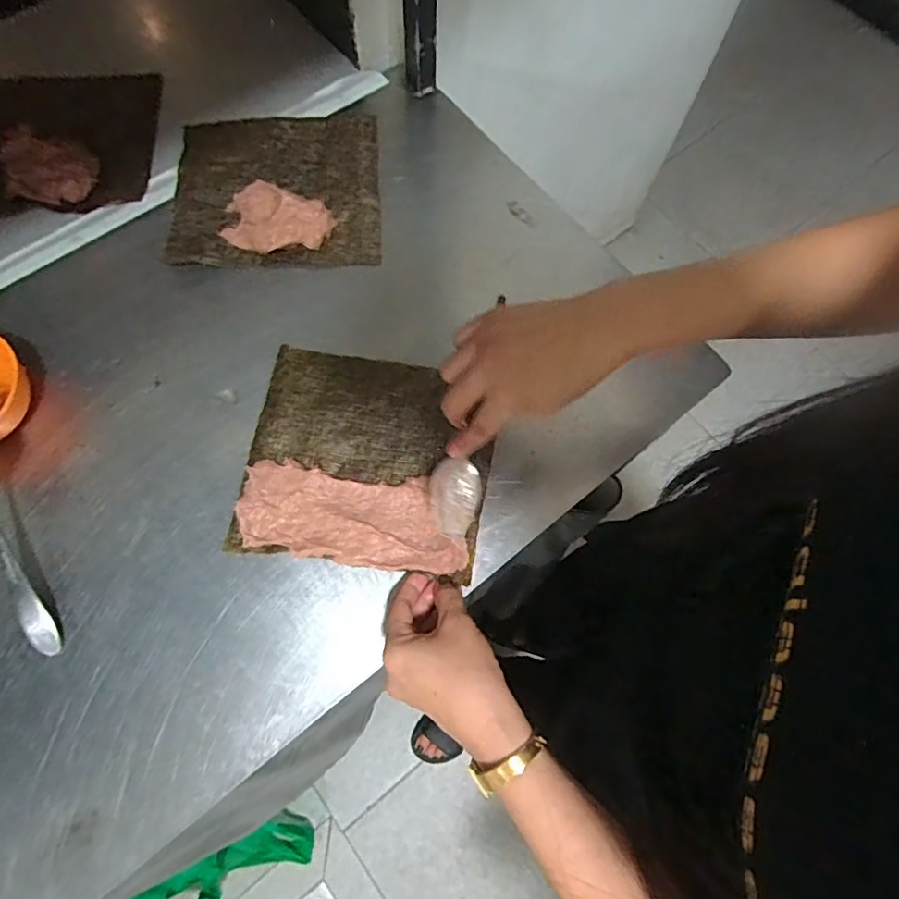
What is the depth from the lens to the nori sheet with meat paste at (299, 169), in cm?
54.1
